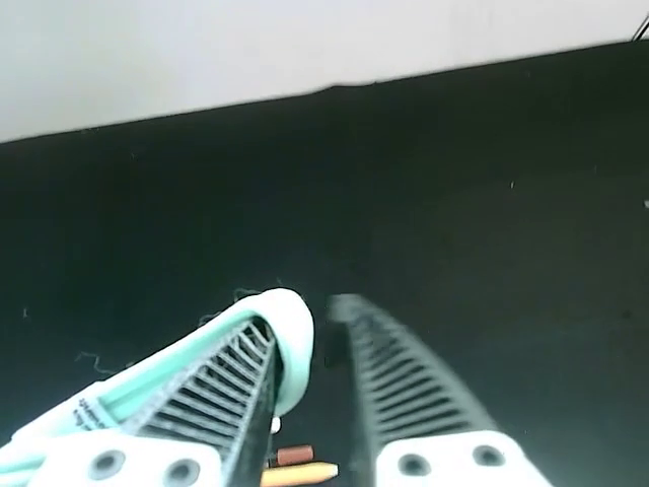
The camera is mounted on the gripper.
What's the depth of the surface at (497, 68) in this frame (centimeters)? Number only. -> 51.3
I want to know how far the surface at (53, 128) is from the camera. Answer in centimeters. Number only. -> 50.7
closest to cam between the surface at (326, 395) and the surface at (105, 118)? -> surface at (326, 395)
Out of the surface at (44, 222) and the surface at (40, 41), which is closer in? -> surface at (40, 41)
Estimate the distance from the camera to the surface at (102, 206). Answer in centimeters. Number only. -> 47.2
